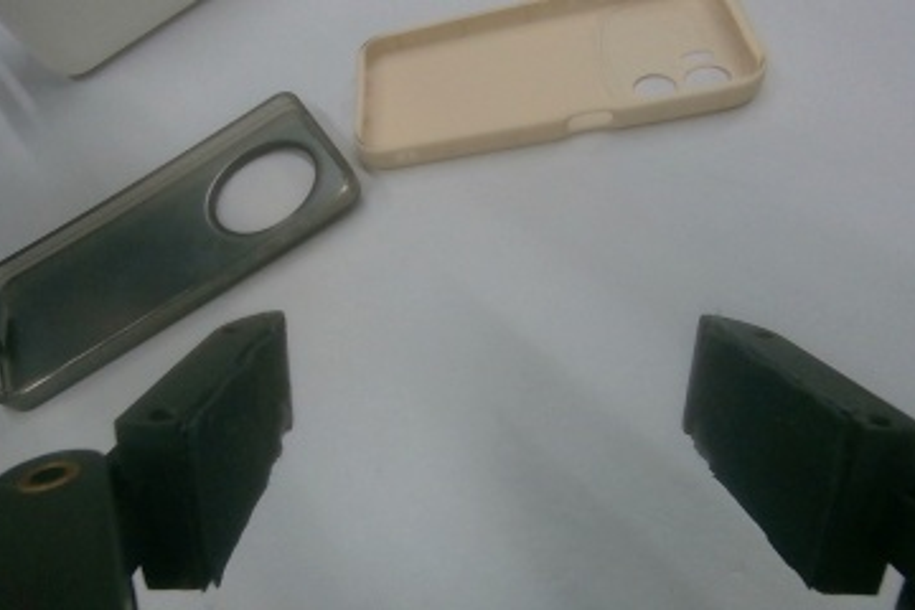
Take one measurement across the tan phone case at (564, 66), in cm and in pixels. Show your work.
Actual size ≈ 17.0 cm
Edges: (357, 104), (752, 33)
Size in the image = √((752 - 357)² + (104 - 33)²) = 401 px
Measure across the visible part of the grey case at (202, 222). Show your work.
Actual size ≈ 16.1 cm
Edges: (6, 341), (331, 145)
Size in the image = √((331 - 6)² + (341 - 145)²) = 380 px
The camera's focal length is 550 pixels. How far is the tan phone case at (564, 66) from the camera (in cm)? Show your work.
Depth = focal length × actual size / size in the image = 550 × 17.0 / 401 = 23.3 cm
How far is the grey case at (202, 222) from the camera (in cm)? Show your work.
Depth = focal length × actual size / size in the image = 550 × 16.1 / 380 = 23.3 cm
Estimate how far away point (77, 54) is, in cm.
30.9
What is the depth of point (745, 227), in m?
0.19
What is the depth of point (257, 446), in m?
0.08
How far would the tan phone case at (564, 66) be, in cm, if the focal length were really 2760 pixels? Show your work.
Depth = focal length × actual size / size in the image = 2760 × 17.0 / 401 = 117.0 cm
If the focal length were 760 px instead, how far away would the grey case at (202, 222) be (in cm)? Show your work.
Depth = focal length × actual size / size in the image = 760 × 16.1 / 380 = 32.2 cm
